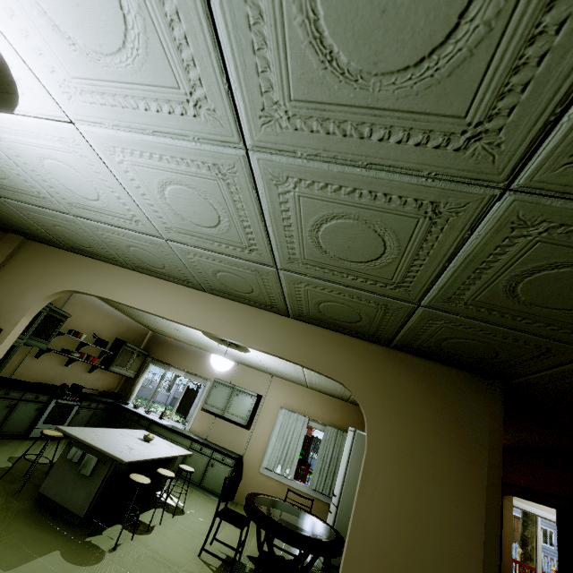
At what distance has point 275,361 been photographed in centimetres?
554

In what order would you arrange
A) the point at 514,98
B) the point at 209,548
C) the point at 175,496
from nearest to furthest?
the point at 514,98, the point at 209,548, the point at 175,496

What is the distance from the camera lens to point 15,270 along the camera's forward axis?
371 centimetres

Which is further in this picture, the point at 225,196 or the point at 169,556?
the point at 169,556

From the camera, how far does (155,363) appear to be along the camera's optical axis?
26.4 feet

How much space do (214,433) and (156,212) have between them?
658cm

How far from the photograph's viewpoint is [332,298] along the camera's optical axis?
2.23 meters

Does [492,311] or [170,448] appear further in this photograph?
[170,448]

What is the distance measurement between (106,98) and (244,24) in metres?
0.80

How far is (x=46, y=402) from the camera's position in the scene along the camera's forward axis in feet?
17.7

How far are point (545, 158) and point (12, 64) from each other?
214cm

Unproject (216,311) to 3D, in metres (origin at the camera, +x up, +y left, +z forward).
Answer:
(-0.27, 0.77, 3.13)

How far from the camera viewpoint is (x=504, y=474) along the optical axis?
16.8ft

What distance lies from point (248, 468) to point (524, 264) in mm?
7159

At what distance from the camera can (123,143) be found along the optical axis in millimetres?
1489

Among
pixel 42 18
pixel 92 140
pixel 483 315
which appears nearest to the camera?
pixel 42 18

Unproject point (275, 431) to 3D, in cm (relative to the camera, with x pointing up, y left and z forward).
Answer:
(-348, 27, 689)

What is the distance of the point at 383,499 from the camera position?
223 centimetres

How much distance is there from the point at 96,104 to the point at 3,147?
125 centimetres

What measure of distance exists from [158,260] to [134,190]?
1.09 metres

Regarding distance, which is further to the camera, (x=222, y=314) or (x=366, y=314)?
(x=222, y=314)

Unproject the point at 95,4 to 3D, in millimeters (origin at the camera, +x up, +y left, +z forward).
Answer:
(919, 622, 932)

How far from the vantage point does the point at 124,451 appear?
3844mm
